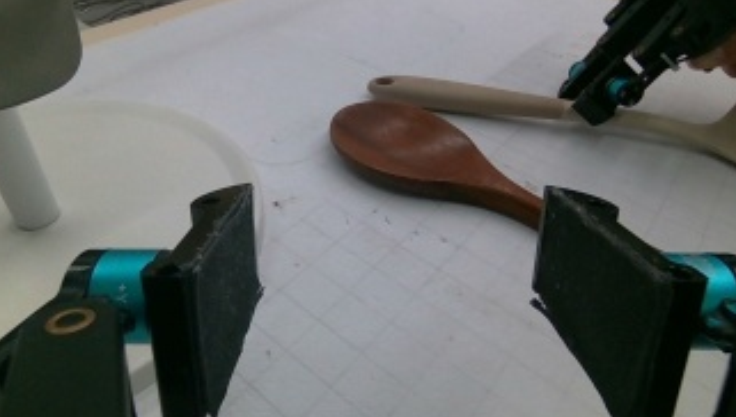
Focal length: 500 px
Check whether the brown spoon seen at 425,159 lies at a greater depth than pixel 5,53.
Yes
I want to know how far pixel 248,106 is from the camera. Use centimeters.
Around 33.3 centimeters.
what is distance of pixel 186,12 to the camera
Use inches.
Maybe 17.7 inches.
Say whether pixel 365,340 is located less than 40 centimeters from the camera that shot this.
Yes
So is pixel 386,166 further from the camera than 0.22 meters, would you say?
Yes
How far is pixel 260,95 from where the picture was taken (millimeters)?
Estimated at 346 millimeters.
